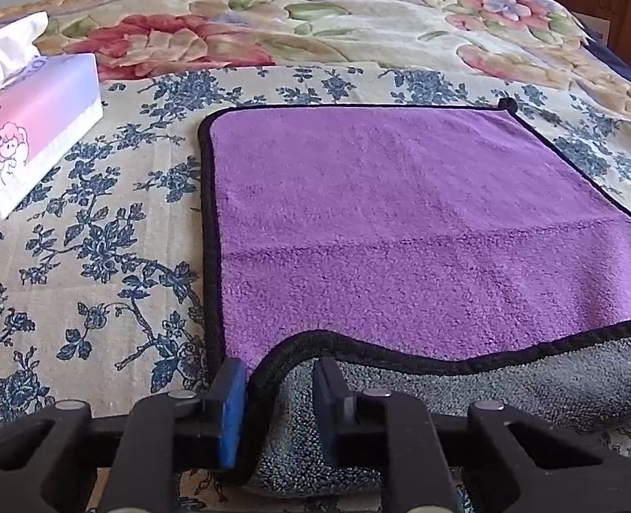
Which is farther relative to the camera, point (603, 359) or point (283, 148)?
point (283, 148)

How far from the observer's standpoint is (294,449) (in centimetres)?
15.2

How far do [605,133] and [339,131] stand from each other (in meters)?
0.29

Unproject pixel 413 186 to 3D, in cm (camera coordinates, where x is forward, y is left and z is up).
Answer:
(33.1, -6.5, 4.5)

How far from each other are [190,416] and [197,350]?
12.8 cm

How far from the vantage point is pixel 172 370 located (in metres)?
0.21

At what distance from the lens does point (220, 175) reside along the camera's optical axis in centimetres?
32.4

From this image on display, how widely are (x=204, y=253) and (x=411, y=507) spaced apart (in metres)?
0.21

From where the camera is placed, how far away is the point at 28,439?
0.08 metres

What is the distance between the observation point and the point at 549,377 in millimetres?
200

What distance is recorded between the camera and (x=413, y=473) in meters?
0.07

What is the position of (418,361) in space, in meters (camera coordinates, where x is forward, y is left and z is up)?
(0.190, -0.039, -0.040)

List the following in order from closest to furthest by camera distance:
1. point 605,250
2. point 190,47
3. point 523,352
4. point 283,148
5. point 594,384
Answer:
point 594,384 → point 523,352 → point 605,250 → point 283,148 → point 190,47

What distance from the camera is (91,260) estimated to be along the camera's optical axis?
0.839 feet

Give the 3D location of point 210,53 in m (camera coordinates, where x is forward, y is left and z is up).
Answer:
(0.580, 0.125, 0.247)

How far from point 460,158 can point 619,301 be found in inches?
6.55

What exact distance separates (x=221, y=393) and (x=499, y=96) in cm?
49.3

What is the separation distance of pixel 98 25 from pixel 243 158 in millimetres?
483

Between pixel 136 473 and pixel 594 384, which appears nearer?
pixel 136 473

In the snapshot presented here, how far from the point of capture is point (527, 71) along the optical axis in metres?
0.63

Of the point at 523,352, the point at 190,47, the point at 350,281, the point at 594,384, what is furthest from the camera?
the point at 190,47

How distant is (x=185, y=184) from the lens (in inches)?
12.59

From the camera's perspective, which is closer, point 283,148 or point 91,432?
point 91,432
